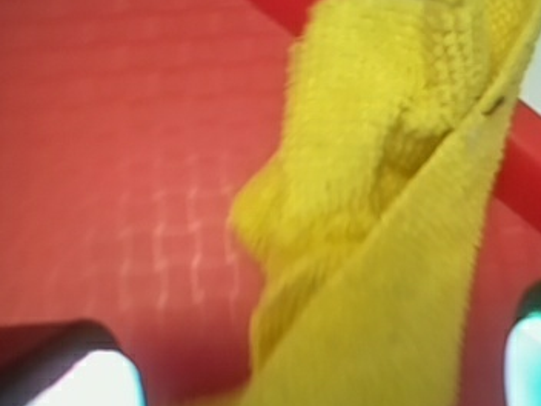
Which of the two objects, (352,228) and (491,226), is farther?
(491,226)

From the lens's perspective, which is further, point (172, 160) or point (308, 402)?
point (172, 160)

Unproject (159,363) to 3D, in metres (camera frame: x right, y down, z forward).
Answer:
(-0.025, 0.036, 0.117)

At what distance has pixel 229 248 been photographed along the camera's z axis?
0.122 meters

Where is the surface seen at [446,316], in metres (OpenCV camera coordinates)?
(0.036, 0.023, 0.102)

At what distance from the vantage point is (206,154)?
0.126 metres

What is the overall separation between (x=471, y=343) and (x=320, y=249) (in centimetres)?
5.0

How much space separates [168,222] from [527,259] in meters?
0.089

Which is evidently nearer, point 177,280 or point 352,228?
point 352,228

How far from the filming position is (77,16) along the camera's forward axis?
5.26 inches

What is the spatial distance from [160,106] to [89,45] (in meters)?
0.025

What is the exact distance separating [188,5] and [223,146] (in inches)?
1.59

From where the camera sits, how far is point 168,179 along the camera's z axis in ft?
0.411

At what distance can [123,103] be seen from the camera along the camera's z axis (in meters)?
0.129

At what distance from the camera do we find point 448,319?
0.335 feet

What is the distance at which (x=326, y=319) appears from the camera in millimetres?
92

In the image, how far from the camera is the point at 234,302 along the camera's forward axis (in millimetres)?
119

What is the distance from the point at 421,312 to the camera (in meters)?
0.099

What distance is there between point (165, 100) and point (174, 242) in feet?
0.117

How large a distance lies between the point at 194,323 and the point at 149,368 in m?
0.014

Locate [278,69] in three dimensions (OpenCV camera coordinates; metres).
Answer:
(0.002, -0.034, 0.130)
